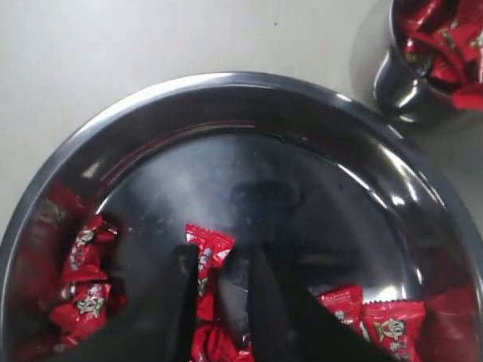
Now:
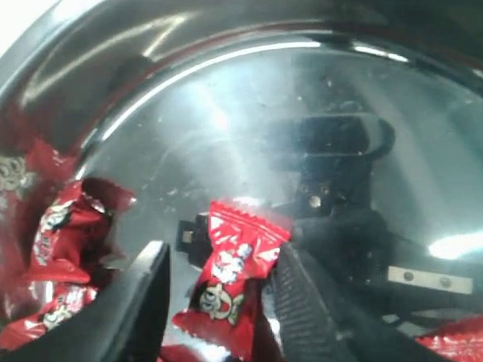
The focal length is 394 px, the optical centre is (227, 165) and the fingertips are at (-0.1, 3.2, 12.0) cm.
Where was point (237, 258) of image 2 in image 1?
[203, 256]
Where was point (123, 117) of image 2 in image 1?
[126, 176]
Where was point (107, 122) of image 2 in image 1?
[115, 179]
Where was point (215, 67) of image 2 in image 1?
[182, 145]
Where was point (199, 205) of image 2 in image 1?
[177, 228]
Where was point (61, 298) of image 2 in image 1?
[87, 292]
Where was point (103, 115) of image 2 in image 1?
[114, 175]
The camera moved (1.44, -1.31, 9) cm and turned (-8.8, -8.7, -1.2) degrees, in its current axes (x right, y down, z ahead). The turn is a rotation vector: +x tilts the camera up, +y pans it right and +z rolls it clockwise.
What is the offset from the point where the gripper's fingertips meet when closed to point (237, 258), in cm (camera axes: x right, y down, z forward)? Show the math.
Match in image 1: (203, 256)
Lens distortion: small
Corrected for the turn = (203, 256) rotated by (8.8, 8.7, 1.2) degrees = (262, 194)
Shift in y = 194 − 258 = -64 px
Pixels from centre = 194 − 165 = 29 px
Depth = (focal length × move down − pixels from centre × move ahead) / shift = (394 × (-1.31) − 29 × 9) / (-64) = (-516.14 − 261) / (-64) = -777.14 / (-64) = 12.1 cm
Right of the camera = (x − centre x) × depth / focal length = (237 − 227) × 12.1 / 394 = 0.3 cm
Down from the camera = (y − centre y) × depth / focal length = (258 − 165) × 12.1 / 394 = 2.9 cm
From the fingertips = (right, down, depth) − fingertips = (0.3, 2.9, 12.1) − (-0.1, 3.2, 12.0) = (0.4, -0.3, 0.1) cm
Would the fingertips close on that exact spot? yes
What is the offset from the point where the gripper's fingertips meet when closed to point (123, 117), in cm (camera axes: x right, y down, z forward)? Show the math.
Match in image 1: (126, 176)
Lens distortion: small
Corrected for the turn = (126, 176) rotated by (8.8, 8.7, 1.2) degrees = (188, 114)
Shift in x = 188 − 123 = 65 px
Pixels from centre = 188 − 227 = -39 px
Depth = (focal length × move right − pixels from centre × move ahead) / shift = (394 × 1.44 − (-39) × 9) / 65 = (567.36 − (-351)) / 65 = 918.36 / 65 = 14.1 cm
Right of the camera = (x − centre x) × depth / focal length = (123 − 227) × 14.1 / 394 = -3.7 cm
Down from the camera = (y − centre y) × depth / focal length = (117 − 165) × 14.1 / 394 = -1.7 cm
From the fingertips = (right, down, depth) − fingertips = (-3.7, -1.7, 14.1) − (-0.1, 3.2, 12.0) = (-3.6, -4.9, 2.1) cm
Would the fingertips close on that exact spot? no
